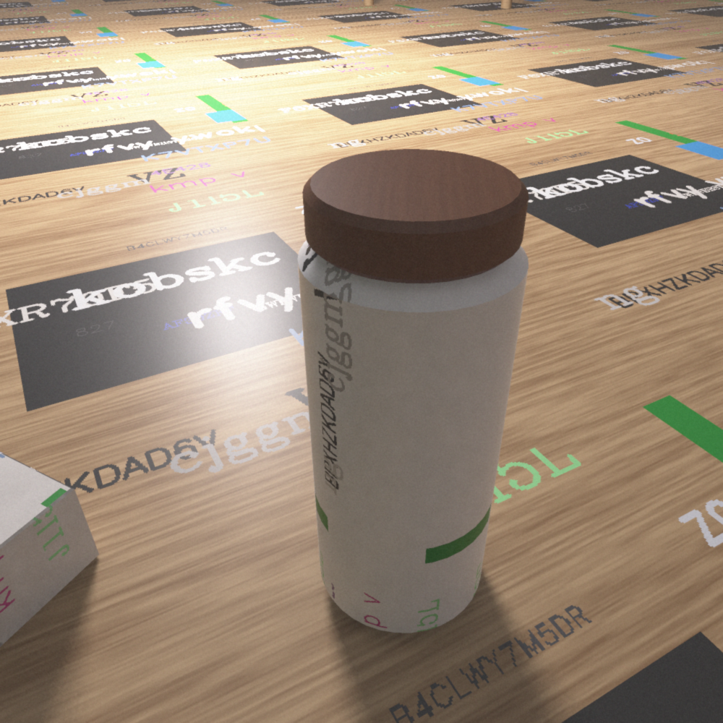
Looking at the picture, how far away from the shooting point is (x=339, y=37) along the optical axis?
131.8 cm

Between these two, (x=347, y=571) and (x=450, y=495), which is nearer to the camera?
(x=450, y=495)

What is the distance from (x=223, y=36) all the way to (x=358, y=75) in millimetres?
502

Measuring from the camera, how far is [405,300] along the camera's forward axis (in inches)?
5.73

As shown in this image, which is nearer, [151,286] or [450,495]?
[450,495]

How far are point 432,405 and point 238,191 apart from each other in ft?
1.557

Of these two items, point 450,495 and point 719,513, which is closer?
point 450,495

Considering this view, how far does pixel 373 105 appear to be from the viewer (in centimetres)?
84.5

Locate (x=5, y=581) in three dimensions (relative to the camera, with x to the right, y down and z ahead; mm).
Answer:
(-120, 74, 215)

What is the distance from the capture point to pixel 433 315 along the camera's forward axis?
14.6cm

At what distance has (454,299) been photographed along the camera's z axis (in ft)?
0.480

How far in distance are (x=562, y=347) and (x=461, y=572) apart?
19.8 centimetres

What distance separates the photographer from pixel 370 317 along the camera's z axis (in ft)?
0.487

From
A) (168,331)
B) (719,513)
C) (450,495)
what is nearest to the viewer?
(450,495)

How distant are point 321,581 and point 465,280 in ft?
0.473

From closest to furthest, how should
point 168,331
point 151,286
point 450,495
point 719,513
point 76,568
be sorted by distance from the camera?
point 450,495
point 76,568
point 719,513
point 168,331
point 151,286

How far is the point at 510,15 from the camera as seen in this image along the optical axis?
1571 millimetres

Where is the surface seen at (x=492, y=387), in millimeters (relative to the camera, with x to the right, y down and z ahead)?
(34, 7, 168)

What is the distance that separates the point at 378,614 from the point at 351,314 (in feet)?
0.378

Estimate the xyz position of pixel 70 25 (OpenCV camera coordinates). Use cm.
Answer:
(-68.4, -78.9, 150.0)

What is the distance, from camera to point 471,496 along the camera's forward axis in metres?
0.188

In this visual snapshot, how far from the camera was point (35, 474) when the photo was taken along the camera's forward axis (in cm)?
23.6

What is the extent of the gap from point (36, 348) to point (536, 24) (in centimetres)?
143.5
